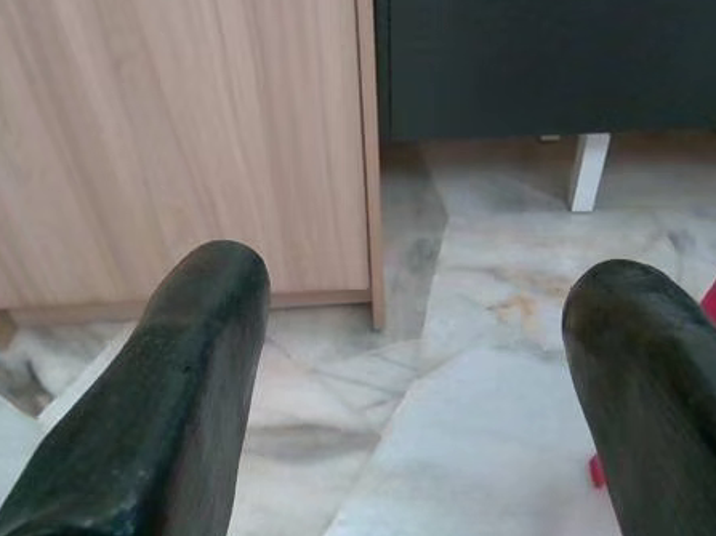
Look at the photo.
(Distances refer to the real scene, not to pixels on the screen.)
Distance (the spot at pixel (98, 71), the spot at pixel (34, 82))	0.071 metres.
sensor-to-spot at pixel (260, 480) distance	0.803 metres.
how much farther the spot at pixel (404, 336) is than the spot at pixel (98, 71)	0.288 metres.
